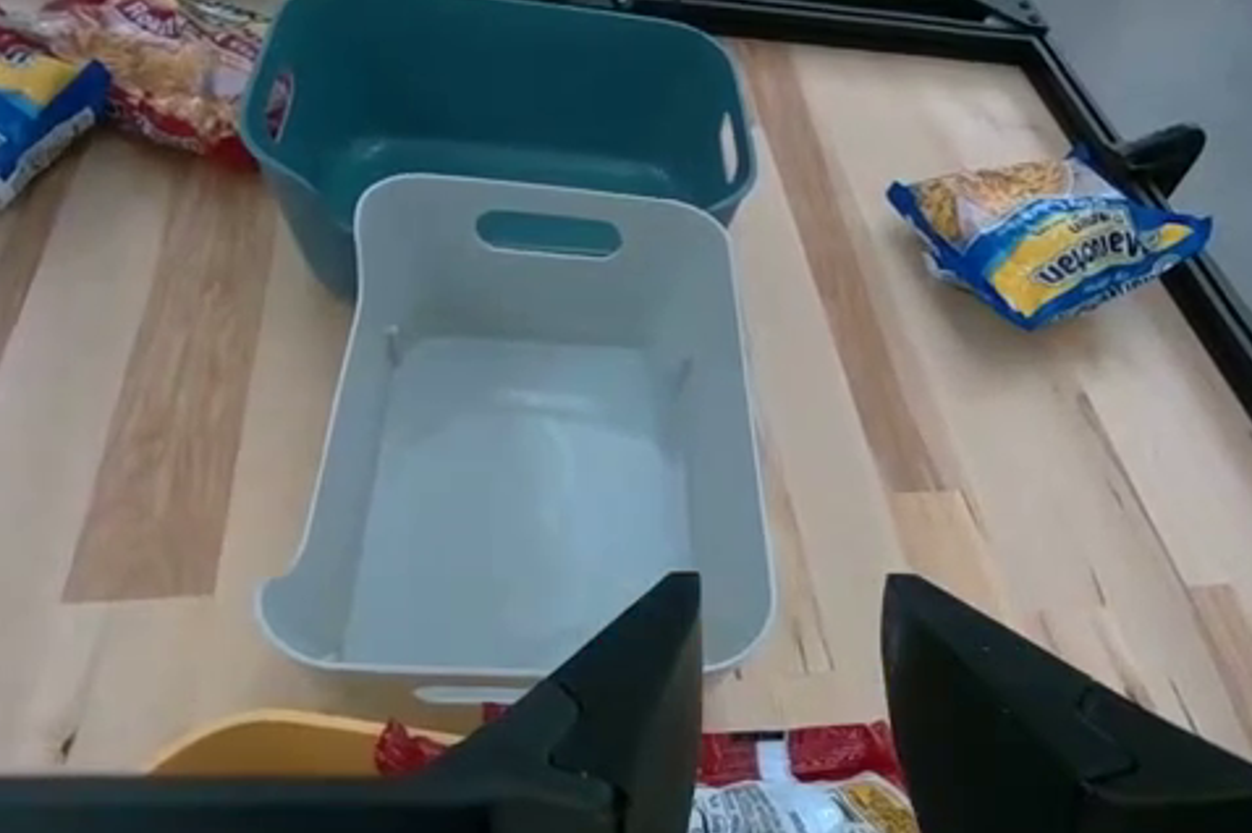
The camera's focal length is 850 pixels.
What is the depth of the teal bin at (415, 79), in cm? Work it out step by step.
Real size ≈ 21.3 cm
Edges: (259, 157), (728, 62)
Size in pixels = sqrt((728 - 259)^2 + (157 - 62)^2) = 479 px
Distance = focal length * real size / size in pixels = 850 * 21.3 / 479 = 37.8 cm
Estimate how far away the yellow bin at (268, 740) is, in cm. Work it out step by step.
Real size ≈ 4.5 cm
Edges: (177, 741), (373, 745)
Size in pixels = sqrt((373 - 177)^2 + (745 - 741)^2) = 196 px
Distance = focal length * real size / size in pixels = 850 * 4.5 / 196 = 19.5 cm
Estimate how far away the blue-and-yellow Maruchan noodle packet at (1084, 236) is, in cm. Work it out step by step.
Real size ≈ 15.2 cm
Edges: (930, 260), (1205, 218)
Size in pixels = sqrt((1205 - 930)^2 + (260 - 218)^2) = 278 px
Distance = focal length * real size / size in pixels = 850 * 15.2 / 278 = 46.5 cm
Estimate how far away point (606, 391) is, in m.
0.376
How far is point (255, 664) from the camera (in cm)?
28.0
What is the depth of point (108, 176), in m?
0.396
